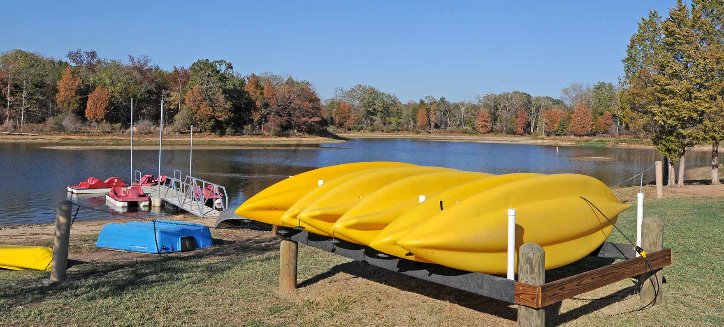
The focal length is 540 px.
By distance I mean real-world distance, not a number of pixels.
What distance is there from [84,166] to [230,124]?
1407 inches

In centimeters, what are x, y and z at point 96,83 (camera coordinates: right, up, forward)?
(-3072, 929, 6288)

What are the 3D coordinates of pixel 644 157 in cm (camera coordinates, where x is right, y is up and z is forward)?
(2545, 57, 4906)

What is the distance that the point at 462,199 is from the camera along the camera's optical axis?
445 cm

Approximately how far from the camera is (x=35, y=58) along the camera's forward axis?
67688 mm

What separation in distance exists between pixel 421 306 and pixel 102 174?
26.5 metres

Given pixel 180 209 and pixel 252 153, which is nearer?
pixel 180 209

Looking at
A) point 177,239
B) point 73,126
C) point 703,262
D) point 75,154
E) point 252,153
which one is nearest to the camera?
point 703,262

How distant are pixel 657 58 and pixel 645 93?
128cm

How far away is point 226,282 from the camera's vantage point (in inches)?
229

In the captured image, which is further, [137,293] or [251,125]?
[251,125]

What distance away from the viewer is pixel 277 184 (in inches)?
229

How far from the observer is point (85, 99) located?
203 ft

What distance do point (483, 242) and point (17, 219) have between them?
16172mm

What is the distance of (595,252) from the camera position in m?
5.38

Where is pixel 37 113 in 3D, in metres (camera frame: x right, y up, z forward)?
(-35.47, 5.47, 59.53)

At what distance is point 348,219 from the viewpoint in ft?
14.4

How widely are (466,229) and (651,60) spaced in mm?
19278

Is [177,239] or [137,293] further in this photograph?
[177,239]

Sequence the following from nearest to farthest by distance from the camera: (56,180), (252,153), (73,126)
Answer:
1. (56,180)
2. (252,153)
3. (73,126)

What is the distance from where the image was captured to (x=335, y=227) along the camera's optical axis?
4359 millimetres

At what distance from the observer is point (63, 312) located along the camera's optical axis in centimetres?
467

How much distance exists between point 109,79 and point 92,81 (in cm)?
210
